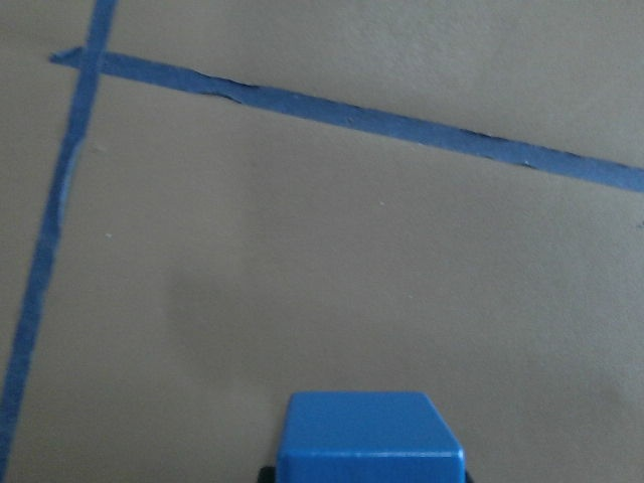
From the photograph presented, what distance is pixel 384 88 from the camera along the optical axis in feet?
0.650

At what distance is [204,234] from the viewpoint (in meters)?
0.196

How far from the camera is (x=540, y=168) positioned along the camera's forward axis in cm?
19.6

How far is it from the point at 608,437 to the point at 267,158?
184 mm

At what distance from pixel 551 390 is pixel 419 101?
13.4 centimetres

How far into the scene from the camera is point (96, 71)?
0.199 meters

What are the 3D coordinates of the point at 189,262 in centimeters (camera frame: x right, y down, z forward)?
(-5.6, 0.9, 19.6)

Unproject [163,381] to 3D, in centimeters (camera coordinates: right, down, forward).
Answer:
(-6.7, 5.9, 19.4)

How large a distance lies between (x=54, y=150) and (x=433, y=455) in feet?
0.615

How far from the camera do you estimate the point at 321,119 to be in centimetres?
19.8

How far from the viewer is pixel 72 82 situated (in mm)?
199

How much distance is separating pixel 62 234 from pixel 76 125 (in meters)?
0.047

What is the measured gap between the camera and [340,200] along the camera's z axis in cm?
19.6

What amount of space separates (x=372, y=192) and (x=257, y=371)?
8.9 cm

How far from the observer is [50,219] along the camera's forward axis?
0.196m

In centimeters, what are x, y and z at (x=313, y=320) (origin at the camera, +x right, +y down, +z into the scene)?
(-0.4, 3.4, 19.5)

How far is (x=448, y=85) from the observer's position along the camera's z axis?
198 mm

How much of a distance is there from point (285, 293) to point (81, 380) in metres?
0.093
